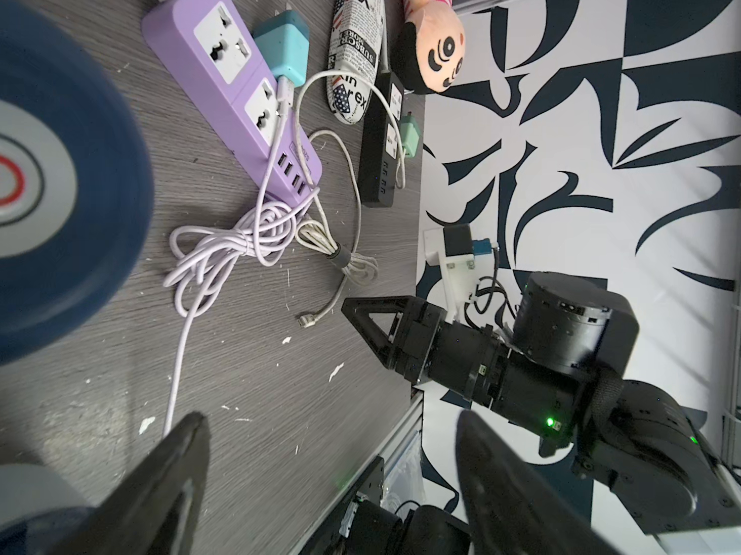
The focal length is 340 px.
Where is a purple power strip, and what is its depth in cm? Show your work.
Location: (222, 98)
Endpoints: (195, 105), (261, 54)
Size in pixels = √((261 - 195)² + (105 - 54)²) = 83 px
Actual size ≈ 5.6 cm
Depth = focal length · actual size / size in pixels = 340 · 5.6 / 83 = 22.9 cm
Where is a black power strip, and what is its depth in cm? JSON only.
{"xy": [381, 143], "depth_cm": 42.3}
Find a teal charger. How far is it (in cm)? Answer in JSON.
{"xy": [280, 33], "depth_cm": 25.3}
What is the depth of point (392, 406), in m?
0.579
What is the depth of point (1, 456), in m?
0.157
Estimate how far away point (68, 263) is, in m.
0.078
